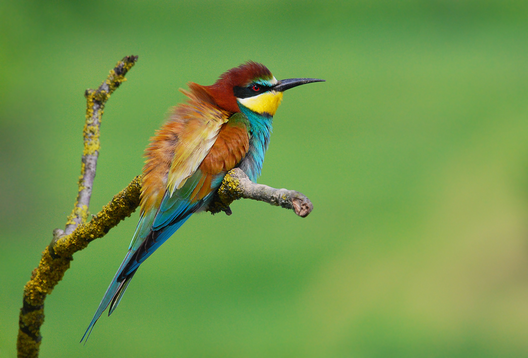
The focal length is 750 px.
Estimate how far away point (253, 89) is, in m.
0.621
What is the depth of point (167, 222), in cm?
53.3
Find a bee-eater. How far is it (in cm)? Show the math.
Position in the image: (199, 158)
Edges: (81, 340), (264, 67)
Apparent size = √((264 - 81)² + (340 - 67)²) = 329 px
Real size ≈ 24.0 cm
Distance from the camera = focal length · real size / apparent size = 750 · 24.0 / 329 = 54.7 cm
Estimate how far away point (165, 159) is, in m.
0.540
